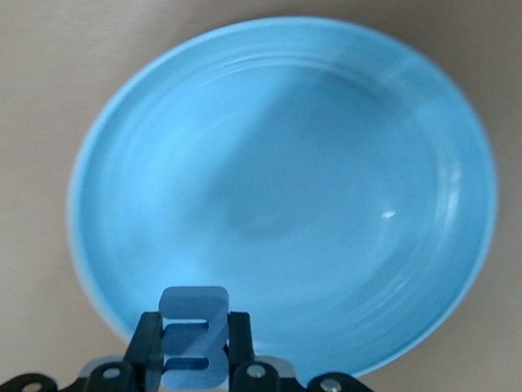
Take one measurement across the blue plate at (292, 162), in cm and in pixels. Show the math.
Real size ≈ 19.4 cm
Edges: (84, 142), (488, 242)
Size in the image = √((488 - 84)² + (242 - 142)²) = 416 px
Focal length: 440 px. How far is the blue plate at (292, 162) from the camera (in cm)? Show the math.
Distance = focal length · real size / size in the image = 440 · 19.4 / 416 = 20.5 cm
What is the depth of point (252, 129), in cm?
20.4
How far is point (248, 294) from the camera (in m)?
0.238
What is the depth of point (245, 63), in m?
0.188
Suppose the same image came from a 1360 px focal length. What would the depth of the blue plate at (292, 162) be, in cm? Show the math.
Distance = focal length · real size / size in the image = 1360 · 19.4 / 416 = 63.4 cm
